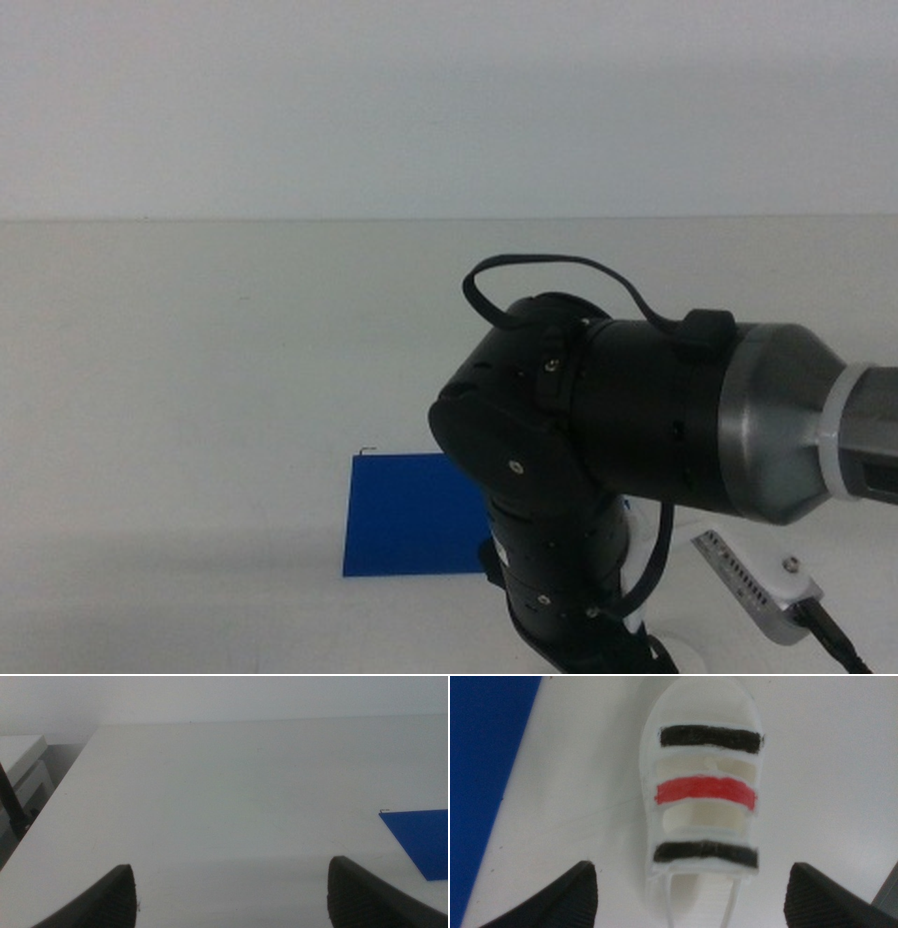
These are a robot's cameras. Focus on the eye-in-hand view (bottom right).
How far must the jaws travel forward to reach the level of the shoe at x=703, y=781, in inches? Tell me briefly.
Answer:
The gripper's remaining advance to be level with the shoe at x=703, y=781 is 0.7 in.
